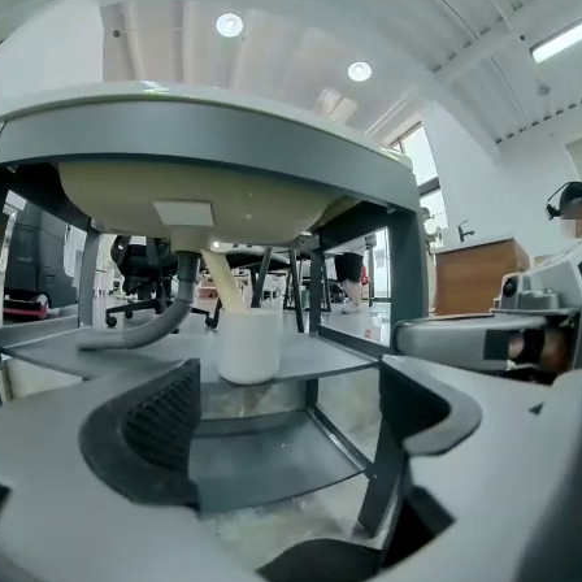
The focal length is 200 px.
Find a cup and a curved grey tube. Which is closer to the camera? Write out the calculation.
Cup: at (248, 334), depth ≈ 22.9 cm
Curved grey tube: at (127, 339), depth ≈ 26.1 cm
Compare the depths: 22.9 < 26.1
Answer: cup
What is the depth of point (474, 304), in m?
0.666
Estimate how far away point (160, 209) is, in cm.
24.7
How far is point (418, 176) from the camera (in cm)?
396.7
